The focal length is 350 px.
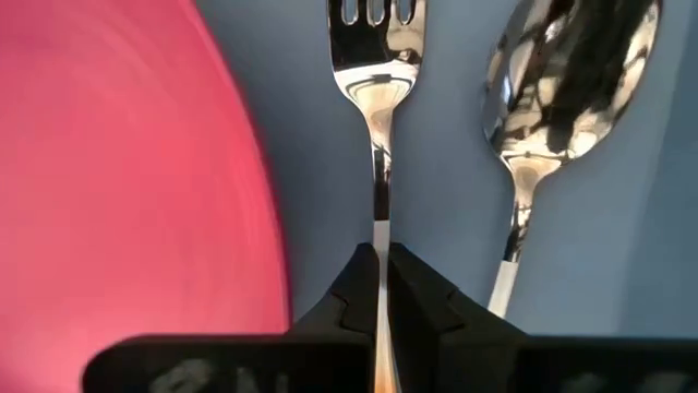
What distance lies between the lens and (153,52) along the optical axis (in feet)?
0.376

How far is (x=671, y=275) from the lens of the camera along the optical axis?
0.088 m

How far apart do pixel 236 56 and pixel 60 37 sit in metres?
0.070

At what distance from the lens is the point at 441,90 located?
0.094m

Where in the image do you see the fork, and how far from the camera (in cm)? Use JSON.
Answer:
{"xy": [375, 66], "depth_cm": 9.4}

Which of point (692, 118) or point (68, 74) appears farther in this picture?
point (68, 74)

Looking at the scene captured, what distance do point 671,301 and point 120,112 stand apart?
0.574ft

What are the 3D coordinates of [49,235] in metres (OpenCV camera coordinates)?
(-0.122, 0.017, 0.143)

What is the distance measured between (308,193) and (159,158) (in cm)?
5.6

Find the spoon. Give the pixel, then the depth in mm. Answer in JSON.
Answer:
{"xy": [562, 75], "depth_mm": 82}

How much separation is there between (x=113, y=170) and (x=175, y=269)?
4.2 centimetres

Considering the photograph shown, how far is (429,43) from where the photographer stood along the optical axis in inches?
3.67

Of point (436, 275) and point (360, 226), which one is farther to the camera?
point (360, 226)

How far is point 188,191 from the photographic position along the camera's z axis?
0.397 ft

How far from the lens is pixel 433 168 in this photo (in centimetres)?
9.8

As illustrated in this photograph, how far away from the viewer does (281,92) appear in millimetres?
106

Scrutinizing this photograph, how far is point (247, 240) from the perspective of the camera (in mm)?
118

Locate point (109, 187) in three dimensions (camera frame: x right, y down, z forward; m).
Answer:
(-0.089, -0.003, 0.130)
